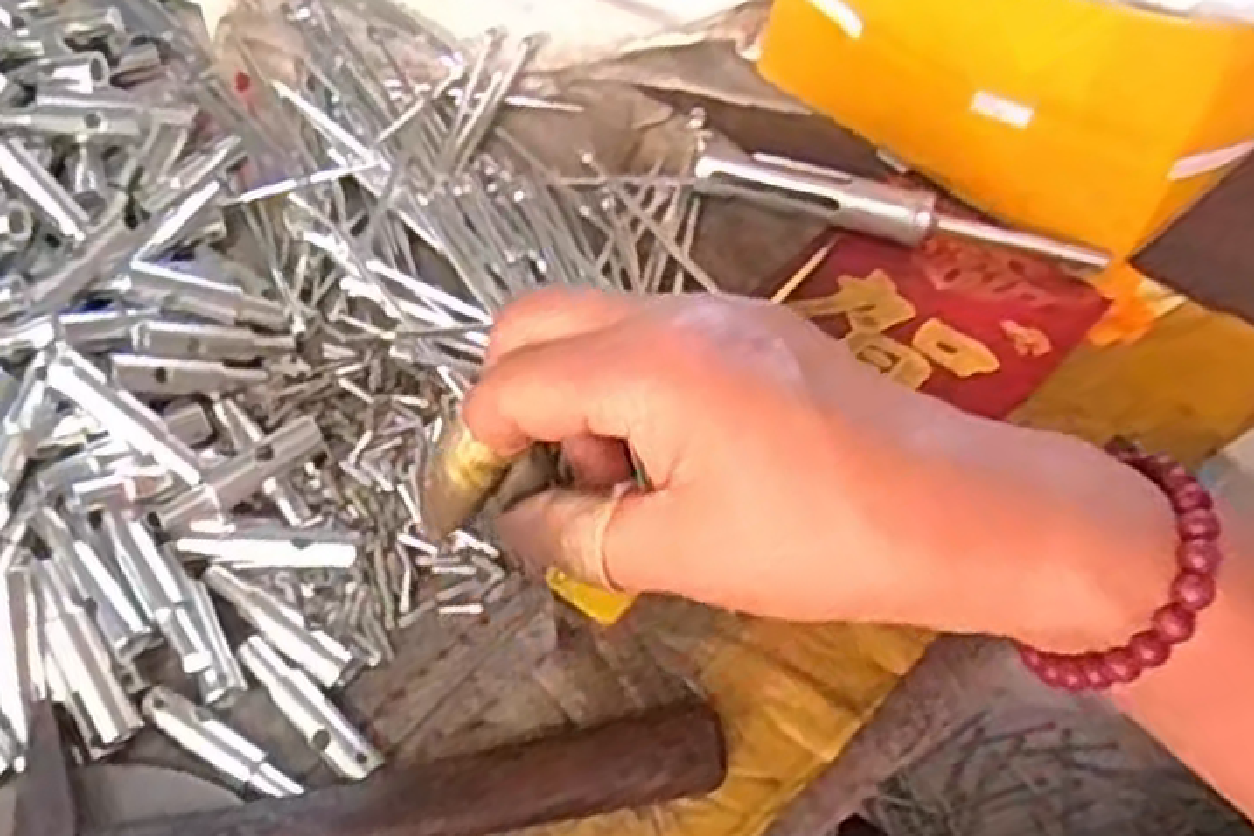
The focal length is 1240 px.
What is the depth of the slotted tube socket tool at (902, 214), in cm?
42.7
